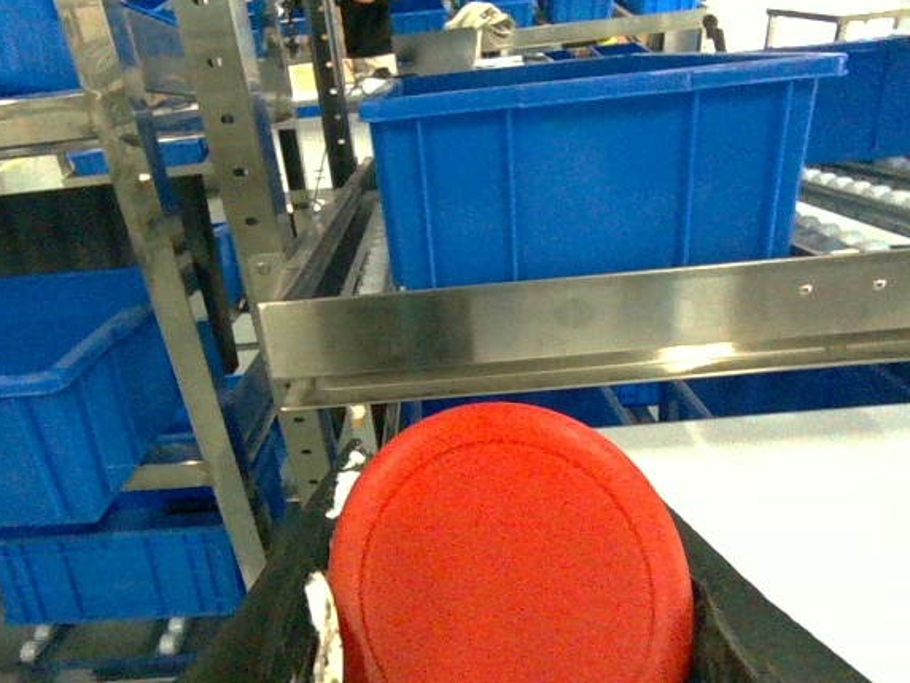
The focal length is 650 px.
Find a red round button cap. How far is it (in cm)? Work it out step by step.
Position in the image: (505, 548)
Edges: (333, 542), (680, 542)
Apparent size = 680 - 333 = 347 px
Actual size ≈ 3.6 cm
Distance from the camera = focal length * actual size / apparent size = 650 * 3.6 / 347 = 6.7 cm
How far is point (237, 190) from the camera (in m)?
0.594
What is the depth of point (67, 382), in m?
0.593
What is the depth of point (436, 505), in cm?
7.1
